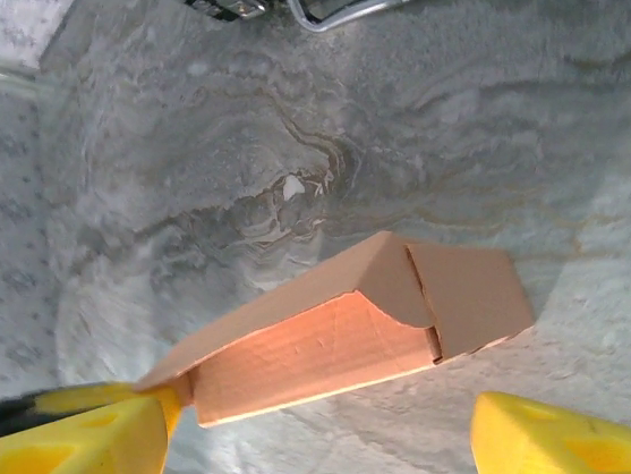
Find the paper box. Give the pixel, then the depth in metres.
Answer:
(324, 346), 0.172 metres

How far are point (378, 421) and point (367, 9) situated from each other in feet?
0.851

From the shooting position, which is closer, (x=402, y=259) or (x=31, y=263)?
(x=402, y=259)

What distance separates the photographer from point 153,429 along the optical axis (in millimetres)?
88

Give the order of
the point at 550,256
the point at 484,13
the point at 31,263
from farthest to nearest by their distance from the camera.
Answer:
the point at 31,263
the point at 484,13
the point at 550,256

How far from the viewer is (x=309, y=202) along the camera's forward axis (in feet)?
1.053

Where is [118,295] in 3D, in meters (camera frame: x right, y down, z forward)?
(-0.233, 0.069, 0.518)

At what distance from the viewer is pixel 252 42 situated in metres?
0.371

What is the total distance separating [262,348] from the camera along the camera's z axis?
0.637ft

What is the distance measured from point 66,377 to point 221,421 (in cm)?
52.1

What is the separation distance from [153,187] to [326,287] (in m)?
0.374

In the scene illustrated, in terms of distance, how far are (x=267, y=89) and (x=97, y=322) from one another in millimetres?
384

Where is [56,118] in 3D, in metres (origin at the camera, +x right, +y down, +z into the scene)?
(-0.400, -0.182, 0.680)

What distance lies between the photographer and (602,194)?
201mm

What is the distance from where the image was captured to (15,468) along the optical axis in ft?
0.226

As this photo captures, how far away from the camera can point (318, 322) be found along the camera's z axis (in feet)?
0.569

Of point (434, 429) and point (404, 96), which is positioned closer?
point (434, 429)

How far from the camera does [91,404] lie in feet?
0.639
